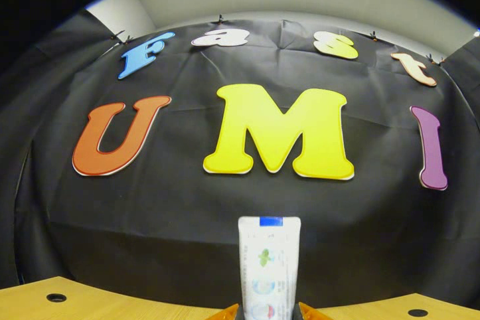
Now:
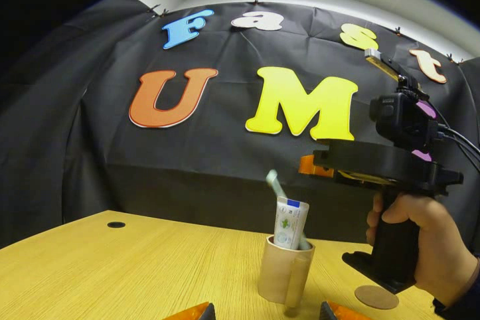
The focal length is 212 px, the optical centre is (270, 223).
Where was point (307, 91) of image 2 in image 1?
[283, 110]
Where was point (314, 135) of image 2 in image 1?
[299, 169]
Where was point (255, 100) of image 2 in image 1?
[216, 129]
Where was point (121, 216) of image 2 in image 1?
[66, 286]
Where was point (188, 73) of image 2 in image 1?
[137, 104]
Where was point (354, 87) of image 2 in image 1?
[341, 99]
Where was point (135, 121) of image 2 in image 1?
[77, 168]
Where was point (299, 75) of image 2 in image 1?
[270, 91]
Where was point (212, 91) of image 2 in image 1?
[163, 124]
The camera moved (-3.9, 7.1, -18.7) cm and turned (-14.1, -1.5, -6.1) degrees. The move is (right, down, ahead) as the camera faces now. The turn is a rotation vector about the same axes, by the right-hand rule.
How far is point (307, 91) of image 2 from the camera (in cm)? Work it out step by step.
In image 1: (283, 110)
Lens distortion: too large to triangulate
Depth: about 55.5 cm
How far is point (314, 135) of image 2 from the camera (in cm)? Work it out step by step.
In image 1: (299, 169)
Lens distortion: too large to triangulate
Depth: about 58.0 cm
